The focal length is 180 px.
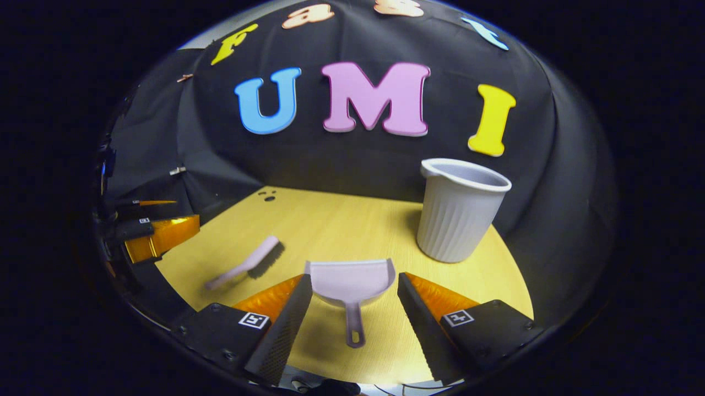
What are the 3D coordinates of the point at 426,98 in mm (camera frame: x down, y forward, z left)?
(-376, 436, -232)

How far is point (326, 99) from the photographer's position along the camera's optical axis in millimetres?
506

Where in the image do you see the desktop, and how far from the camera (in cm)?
(341,225), 61.0 cm

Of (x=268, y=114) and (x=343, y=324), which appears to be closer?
(x=343, y=324)

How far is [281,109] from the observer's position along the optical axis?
1.776ft

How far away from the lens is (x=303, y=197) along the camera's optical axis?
795 millimetres

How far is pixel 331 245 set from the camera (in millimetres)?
521

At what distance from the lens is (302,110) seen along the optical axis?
54.1 cm

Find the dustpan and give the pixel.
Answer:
(351, 281)

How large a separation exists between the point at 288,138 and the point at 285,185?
0.273m

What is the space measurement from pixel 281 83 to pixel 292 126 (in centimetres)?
21.0

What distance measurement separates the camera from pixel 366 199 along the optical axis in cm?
74.9

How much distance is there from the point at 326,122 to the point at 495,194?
1.856 feet

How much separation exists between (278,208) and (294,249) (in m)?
0.282

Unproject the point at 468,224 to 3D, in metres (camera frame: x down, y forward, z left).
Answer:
(0.054, 0.319, -0.248)

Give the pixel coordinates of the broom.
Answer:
(248, 265)

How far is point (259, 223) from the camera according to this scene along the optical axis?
0.616 m

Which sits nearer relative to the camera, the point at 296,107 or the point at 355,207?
the point at 296,107

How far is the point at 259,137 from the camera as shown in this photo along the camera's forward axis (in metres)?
0.631

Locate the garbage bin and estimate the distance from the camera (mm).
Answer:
(460, 212), 318 mm
